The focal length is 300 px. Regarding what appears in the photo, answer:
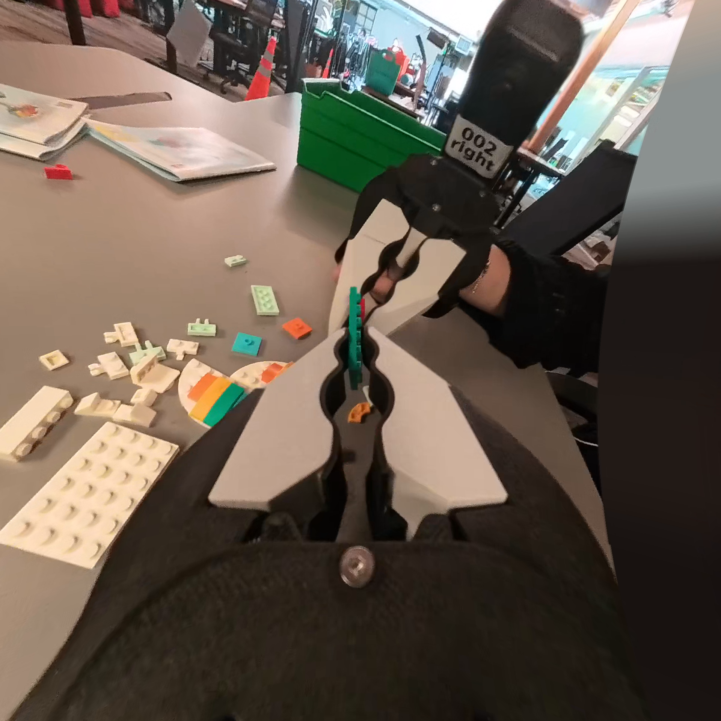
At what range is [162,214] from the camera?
27.2cm

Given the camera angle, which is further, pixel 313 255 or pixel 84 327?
pixel 313 255

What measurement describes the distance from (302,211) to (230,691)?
41.5 cm

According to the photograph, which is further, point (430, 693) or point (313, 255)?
point (313, 255)

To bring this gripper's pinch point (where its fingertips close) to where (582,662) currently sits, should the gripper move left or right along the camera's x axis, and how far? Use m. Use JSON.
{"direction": "right", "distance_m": 0.030}

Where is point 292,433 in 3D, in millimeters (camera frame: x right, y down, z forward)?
(-18, 19, 79)

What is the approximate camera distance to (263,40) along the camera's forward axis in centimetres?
356.8

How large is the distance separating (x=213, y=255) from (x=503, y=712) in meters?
0.30

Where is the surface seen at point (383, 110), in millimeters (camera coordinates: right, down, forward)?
(43, -470, 569)

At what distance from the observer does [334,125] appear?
0.43 meters

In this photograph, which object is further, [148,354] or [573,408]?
[573,408]

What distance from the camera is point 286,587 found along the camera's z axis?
0.156 ft

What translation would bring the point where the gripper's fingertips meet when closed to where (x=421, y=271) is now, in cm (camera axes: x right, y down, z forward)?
(3.5, -3.7, 2.5)

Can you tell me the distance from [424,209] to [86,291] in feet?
0.72

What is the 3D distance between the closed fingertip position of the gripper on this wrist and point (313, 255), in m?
0.20

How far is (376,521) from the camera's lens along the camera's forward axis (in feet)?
0.53

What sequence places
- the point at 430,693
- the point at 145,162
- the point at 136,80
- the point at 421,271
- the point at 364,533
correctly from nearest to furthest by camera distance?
the point at 430,693 → the point at 364,533 → the point at 421,271 → the point at 145,162 → the point at 136,80

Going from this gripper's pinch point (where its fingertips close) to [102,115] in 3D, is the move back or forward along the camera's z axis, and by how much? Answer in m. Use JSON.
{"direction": "forward", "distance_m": 0.207}

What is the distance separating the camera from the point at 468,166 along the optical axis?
20.7 centimetres

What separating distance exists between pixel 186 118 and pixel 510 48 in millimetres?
498

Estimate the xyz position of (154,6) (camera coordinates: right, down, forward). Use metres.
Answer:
(-2.971, -5.111, 4.364)

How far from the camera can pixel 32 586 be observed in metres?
0.10

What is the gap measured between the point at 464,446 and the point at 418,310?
108 mm

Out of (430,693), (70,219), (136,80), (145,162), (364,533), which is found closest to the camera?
(430,693)

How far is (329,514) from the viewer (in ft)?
0.51

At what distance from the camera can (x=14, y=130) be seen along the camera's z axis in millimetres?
263

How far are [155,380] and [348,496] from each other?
0.12 m
